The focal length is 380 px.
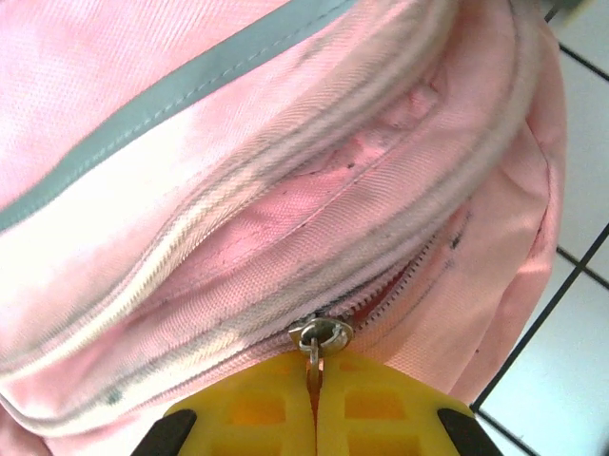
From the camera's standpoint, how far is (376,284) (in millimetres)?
88

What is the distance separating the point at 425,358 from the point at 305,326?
3.5cm

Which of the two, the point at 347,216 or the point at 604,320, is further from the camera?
the point at 604,320

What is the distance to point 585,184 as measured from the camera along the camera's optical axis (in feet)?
0.703

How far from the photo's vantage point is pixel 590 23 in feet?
0.729

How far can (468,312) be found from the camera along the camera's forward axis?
9.8 cm

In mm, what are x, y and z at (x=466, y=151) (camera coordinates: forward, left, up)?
(95, -41, 20)

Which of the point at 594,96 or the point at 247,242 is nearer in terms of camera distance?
the point at 247,242

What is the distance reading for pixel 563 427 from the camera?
0.204 m

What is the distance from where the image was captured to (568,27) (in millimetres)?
223

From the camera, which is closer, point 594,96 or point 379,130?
point 379,130

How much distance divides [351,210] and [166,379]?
0.060m

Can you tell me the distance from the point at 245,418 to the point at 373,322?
0.039 m

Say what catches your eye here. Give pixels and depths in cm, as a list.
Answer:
- zip slider (322, 333): 8.4 cm

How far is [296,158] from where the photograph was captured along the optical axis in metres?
0.087

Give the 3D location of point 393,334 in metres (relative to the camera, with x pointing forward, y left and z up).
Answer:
(0.093, -0.022, -0.025)

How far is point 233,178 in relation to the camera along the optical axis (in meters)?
0.085
